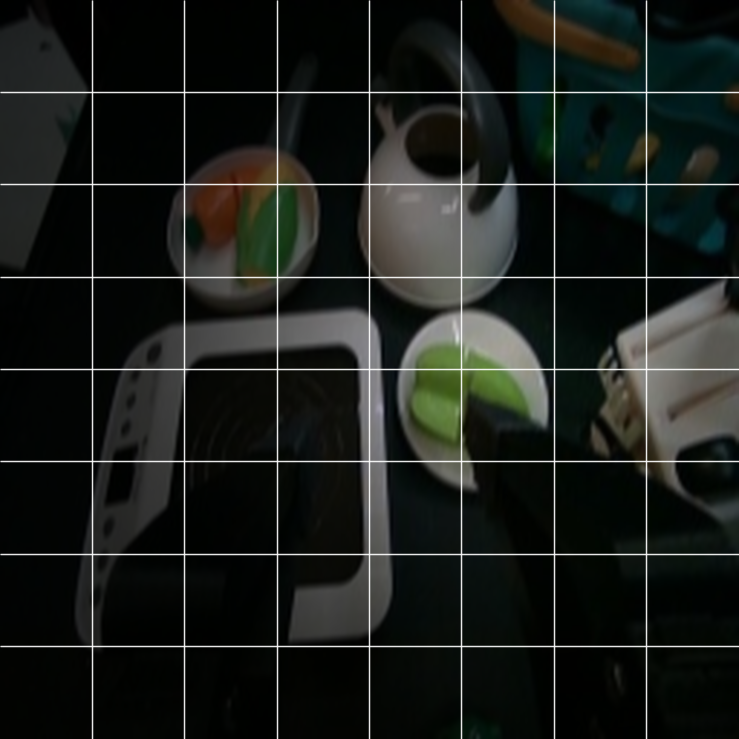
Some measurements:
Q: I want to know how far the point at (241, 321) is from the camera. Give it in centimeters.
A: 30
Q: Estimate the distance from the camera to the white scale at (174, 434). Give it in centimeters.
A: 27
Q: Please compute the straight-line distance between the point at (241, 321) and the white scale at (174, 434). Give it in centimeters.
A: 7
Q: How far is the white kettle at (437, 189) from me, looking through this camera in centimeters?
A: 29
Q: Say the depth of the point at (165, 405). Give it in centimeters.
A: 28
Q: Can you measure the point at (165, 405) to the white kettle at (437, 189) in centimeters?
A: 20
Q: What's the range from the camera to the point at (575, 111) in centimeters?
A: 30
